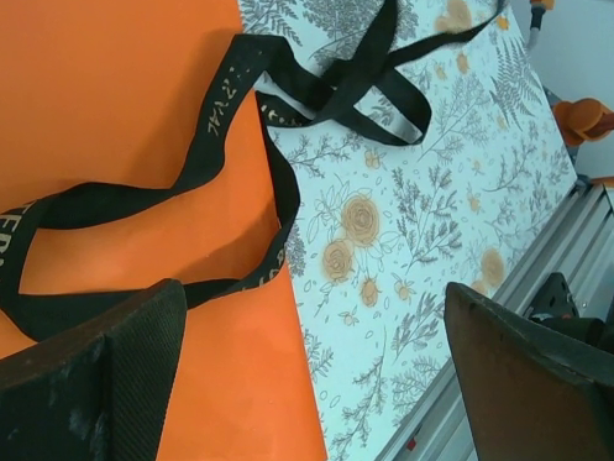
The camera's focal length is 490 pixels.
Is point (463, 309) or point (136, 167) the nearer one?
Point (463, 309)
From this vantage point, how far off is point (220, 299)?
Around 24.2 centimetres
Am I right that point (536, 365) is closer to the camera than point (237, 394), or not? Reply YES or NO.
YES
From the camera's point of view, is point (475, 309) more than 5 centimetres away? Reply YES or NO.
YES
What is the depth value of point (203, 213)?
Around 24.6 centimetres
